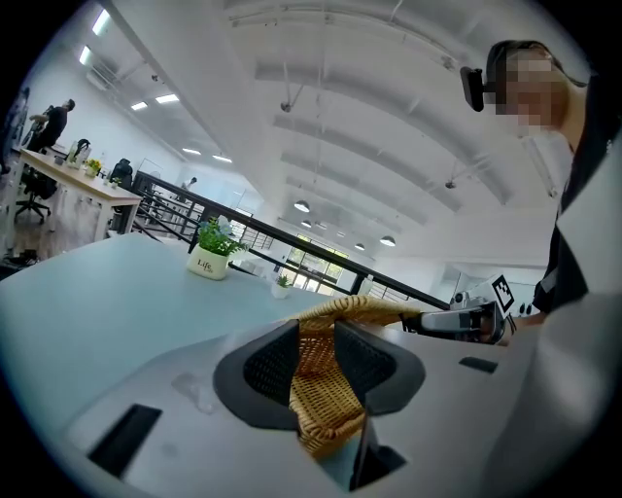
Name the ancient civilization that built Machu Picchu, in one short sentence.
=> Machu Picchu was built by the Inca.
From this vantage point, how far off is pixel (270, 233), in cm?
=> That's 107 cm.
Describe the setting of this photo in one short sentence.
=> It is a bright, open indoor workspace with a high white ceiling, desks and a dark railing.
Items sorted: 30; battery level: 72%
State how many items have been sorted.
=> 30 items have been sorted.
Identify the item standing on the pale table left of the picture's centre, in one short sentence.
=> It is a potted plant with green leaves and bluish flowers.
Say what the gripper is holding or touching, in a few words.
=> A woven wicker basket.
Estimate the distance from the camera to the white plant pot at (208, 263). Give it in cm.
=> Looks like 37 cm.
